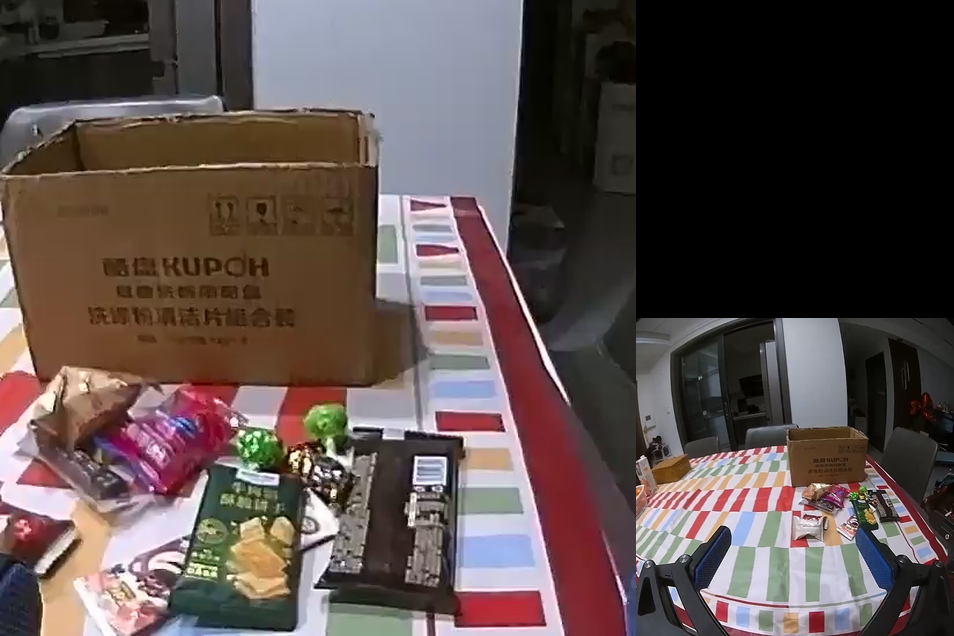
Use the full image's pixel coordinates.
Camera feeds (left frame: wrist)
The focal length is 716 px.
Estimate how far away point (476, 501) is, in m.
0.36
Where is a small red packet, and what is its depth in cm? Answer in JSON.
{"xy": [129, 591], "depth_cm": 29.1}
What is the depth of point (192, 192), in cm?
39.4
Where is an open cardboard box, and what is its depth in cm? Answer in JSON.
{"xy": [198, 255], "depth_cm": 41.5}
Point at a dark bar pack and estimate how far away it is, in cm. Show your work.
Position in the image: (400, 522)
Edges: (339, 512), (456, 525)
Apparent size = √((456 − 339)² + (525 − 512)²) = 118 px
Actual size ≈ 5.6 cm
Depth = focal length × actual size ÷ apparent size = 716 × 5.6 ÷ 118 = 34.0 cm
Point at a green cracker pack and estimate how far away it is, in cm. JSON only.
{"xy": [241, 562], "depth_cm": 30.0}
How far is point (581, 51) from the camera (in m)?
3.49
